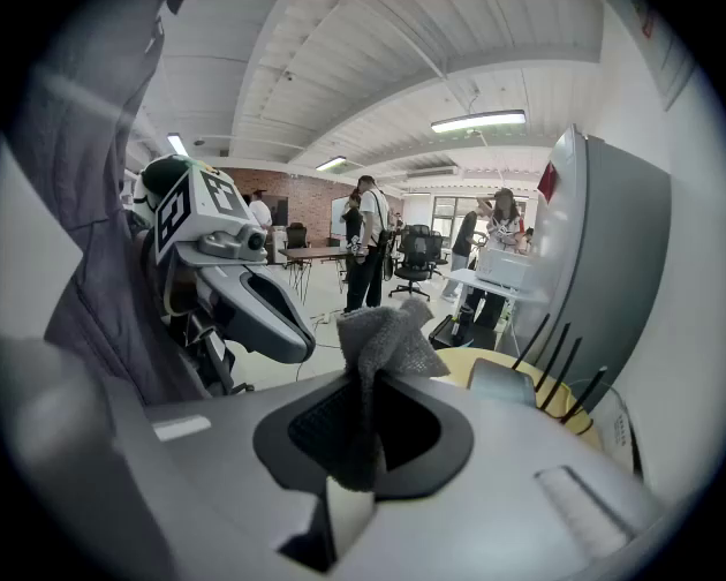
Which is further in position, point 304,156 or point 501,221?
point 304,156

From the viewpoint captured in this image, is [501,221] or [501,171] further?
[501,171]

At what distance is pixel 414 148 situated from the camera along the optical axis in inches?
113.03

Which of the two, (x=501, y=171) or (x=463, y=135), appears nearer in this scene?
(x=463, y=135)

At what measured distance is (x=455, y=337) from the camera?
3.202ft

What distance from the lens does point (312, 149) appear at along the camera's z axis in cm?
313.5

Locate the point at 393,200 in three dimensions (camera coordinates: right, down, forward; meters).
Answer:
(0.847, -2.516, 4.461)

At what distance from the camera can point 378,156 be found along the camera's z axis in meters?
3.468

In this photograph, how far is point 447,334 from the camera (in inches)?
39.61

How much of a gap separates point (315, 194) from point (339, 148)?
146.8 centimetres

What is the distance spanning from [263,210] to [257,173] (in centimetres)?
154.2

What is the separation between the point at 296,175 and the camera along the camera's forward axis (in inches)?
153.92

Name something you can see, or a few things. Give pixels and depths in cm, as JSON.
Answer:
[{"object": "cloth", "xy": [380, 341], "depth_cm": 10.5}]

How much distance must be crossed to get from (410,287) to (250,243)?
2.733 meters

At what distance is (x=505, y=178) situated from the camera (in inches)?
111.20

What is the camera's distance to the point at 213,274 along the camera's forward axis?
0.376 feet

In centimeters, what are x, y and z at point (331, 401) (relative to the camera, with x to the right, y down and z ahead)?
(-1.5, 5.4, 7.6)

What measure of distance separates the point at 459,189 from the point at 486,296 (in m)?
3.906
